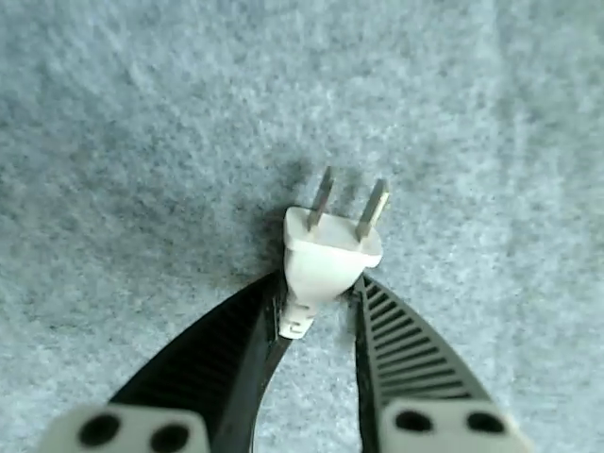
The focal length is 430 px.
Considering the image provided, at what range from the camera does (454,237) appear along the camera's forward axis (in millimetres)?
132

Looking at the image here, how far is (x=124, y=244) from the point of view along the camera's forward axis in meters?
0.136

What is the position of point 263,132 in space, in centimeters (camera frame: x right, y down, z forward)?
(-1.1, -2.6, 11.7)

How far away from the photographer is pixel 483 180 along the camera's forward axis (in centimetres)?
12.2

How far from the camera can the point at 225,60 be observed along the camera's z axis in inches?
4.25

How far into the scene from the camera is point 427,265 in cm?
13.7

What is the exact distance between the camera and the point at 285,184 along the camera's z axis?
0.408 ft

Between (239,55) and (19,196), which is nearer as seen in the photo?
(239,55)

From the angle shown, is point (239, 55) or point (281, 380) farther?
point (281, 380)

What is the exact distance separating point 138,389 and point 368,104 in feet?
0.282

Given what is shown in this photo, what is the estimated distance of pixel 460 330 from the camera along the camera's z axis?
149 millimetres

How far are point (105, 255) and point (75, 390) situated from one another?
0.231ft

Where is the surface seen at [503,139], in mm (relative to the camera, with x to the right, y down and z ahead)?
(55, -24, 116)

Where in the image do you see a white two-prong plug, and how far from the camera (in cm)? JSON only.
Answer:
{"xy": [326, 250], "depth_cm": 11.3}

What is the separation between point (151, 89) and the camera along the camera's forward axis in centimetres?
11.2

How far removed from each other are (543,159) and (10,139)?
14.9 cm

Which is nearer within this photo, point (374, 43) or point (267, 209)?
point (374, 43)

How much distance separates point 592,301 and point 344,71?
0.365 feet
